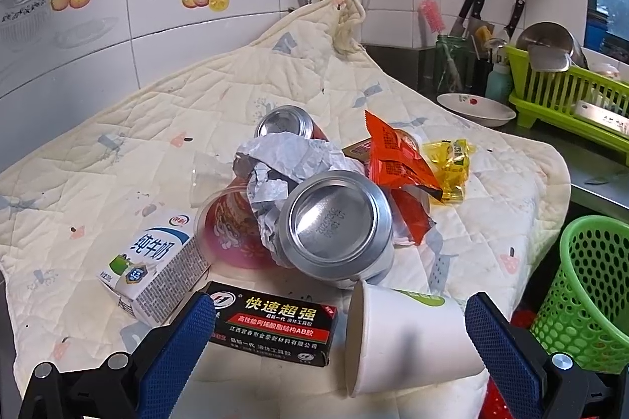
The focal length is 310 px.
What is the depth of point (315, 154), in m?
0.214
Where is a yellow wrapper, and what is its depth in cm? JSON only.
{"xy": [454, 160], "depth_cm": 33.5}
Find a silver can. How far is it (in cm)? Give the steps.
Position in the image: (338, 225)
Edge pixels: (276, 227), (393, 227)
Size in pixels = 393 - 276 = 117 px
Real size ≈ 6.5 cm
Depth = focal length × real size / size in pixels = 310 × 6.5 / 117 = 17.2 cm
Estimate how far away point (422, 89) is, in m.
0.804
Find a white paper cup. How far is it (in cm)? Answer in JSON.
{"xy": [408, 343], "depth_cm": 15.4}
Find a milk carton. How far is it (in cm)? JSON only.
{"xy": [157, 265], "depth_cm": 21.5}
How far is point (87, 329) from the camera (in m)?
0.199
